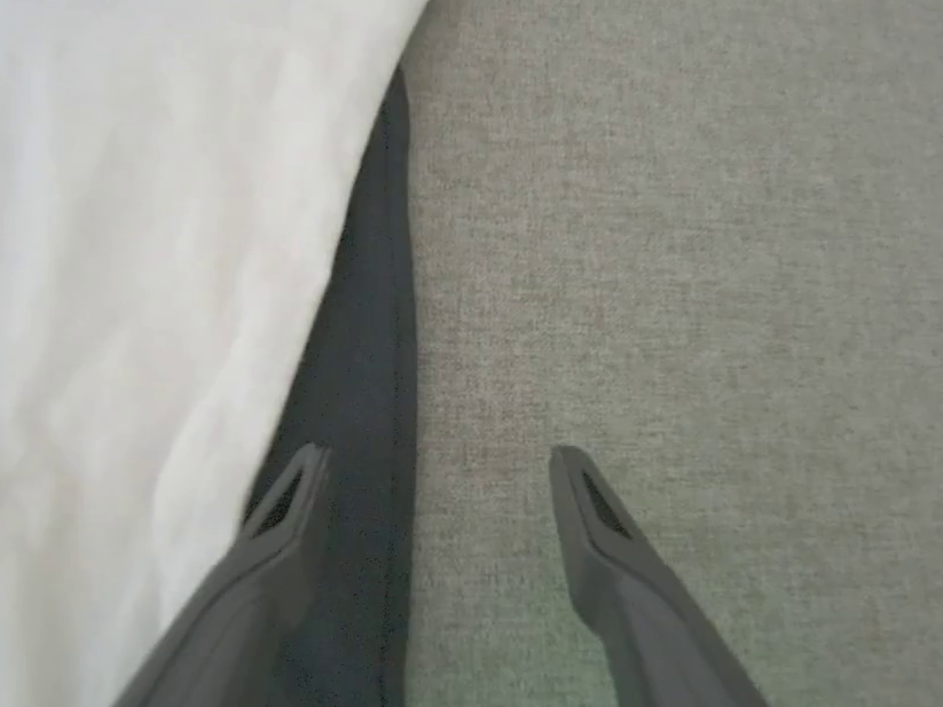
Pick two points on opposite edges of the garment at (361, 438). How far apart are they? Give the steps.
Real size: about 2.7 cm
Edges: (275, 436), (415, 440)
Apparent size = sqrt((415 - 275)^2 + (440 - 436)^2) = 140 px
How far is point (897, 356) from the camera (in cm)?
12.6
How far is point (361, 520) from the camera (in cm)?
10.5
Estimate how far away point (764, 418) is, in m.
0.118
